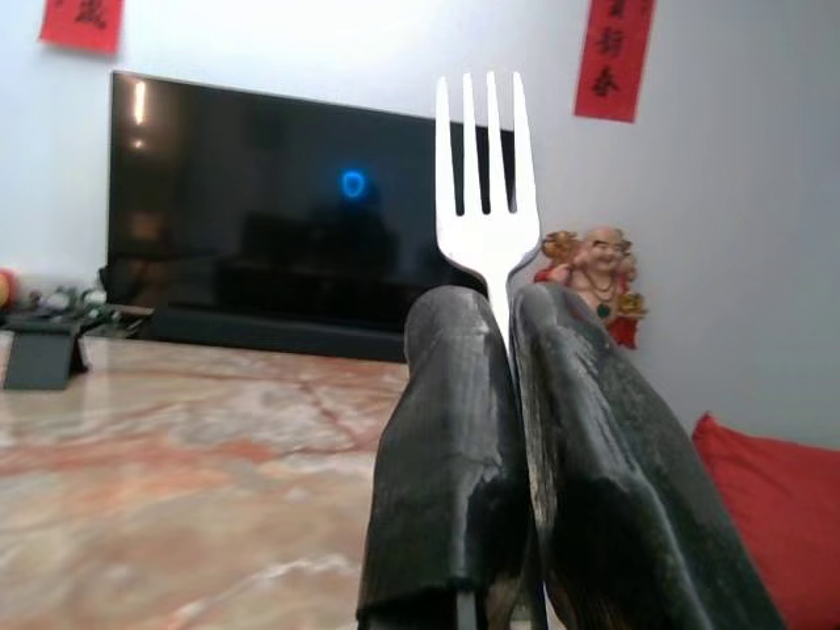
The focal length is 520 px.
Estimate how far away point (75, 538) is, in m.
0.356
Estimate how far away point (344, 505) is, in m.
0.435
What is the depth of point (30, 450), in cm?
46.2
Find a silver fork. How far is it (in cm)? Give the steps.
Location: (491, 243)
Opposite edges: (436, 213), (537, 213)
Size in the image = 537 - 436 = 101 px
Real size ≈ 2.4 cm
Depth = focal length × real size / size in the image = 520 × 2.4 / 101 = 12.4 cm
